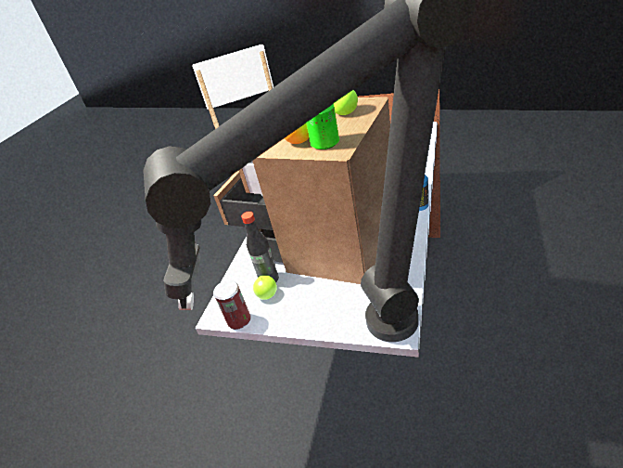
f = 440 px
distance from the jar seen at (324, 129) to the surface at (336, 54) ... 32.3 cm
distance from the can seen at (232, 305) to the bottle seen at (259, 249) ... 16.8 cm
distance from the surface at (356, 128) to the surface at (549, 429) ... 114.6 cm
distance from the surface at (366, 214) to the surface at (506, 454) ... 91.3 cm
distance from the surface at (622, 257) to the surface at (352, 244) ... 147.4 cm
the can seen at (232, 305) distance to camera ... 107.7 cm
the jar seen at (324, 129) or the bottle seen at (259, 249) nearer camera ... the jar
distance camera to the surface at (356, 128) ... 106.0 cm
